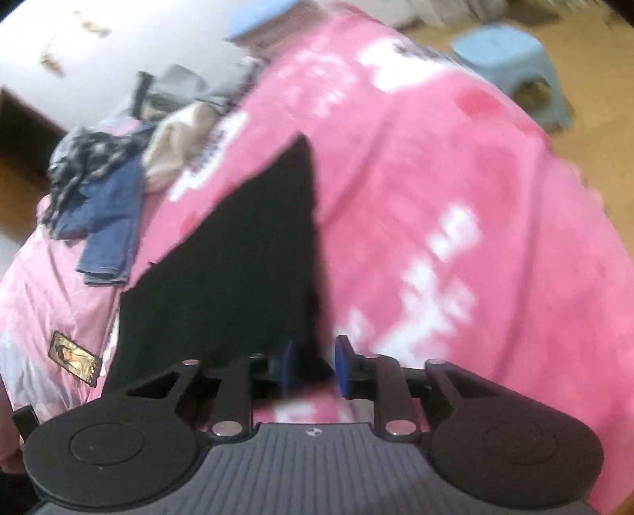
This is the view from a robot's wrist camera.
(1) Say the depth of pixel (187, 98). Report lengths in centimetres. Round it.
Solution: 63
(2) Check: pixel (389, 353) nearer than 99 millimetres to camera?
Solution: no
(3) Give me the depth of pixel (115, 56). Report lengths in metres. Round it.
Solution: 1.26
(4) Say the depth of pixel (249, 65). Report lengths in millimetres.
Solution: 636
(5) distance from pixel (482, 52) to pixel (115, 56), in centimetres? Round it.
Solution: 202
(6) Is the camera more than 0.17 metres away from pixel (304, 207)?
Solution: yes
